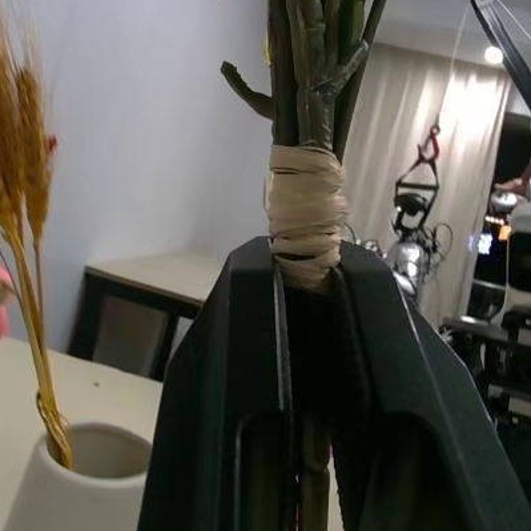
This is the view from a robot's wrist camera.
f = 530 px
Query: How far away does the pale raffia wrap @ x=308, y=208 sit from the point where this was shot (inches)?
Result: 3.1 inches
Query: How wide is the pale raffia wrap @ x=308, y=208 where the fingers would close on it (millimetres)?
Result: 11 millimetres
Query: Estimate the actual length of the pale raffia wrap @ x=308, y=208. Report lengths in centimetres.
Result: 2.1 centimetres
